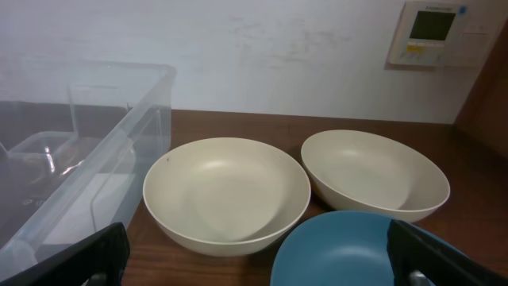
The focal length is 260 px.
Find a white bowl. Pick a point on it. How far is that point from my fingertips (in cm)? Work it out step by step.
Where the fingertips would meet: at (251, 236), depth ≈ 9.5 cm
White bowl: at (226, 187), depth ≈ 37.8 cm
Ahead = object depth − fingertip depth = 37.8 − 9.5 = 28.3 cm
Right of the fingertips ≈ -3.7 cm
Down from the fingertips ≈ 3.1 cm
Total distance = √(ahead² + right² + down²) = √(28.3² + (-3.7)² + 3.1²) = 28.7 cm
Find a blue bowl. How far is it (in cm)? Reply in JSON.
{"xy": [332, 253], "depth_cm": 27.3}
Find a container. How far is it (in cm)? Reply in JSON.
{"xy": [85, 110], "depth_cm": 45.0}
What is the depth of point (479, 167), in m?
0.47
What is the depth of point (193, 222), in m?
0.32
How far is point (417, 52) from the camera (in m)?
0.56
